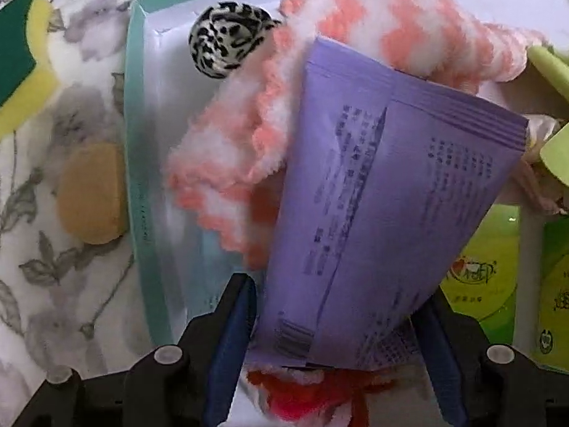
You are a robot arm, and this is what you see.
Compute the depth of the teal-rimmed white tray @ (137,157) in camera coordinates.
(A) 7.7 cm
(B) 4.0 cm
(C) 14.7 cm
C
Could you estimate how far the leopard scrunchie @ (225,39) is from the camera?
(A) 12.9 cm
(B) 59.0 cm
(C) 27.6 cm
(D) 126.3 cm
A
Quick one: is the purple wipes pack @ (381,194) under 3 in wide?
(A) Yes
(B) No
A
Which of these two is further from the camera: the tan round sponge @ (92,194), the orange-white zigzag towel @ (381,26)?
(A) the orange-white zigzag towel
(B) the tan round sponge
B
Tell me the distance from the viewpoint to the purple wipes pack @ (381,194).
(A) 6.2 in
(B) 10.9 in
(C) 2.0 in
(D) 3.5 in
D
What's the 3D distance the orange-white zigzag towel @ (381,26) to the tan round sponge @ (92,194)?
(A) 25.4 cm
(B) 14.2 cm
B
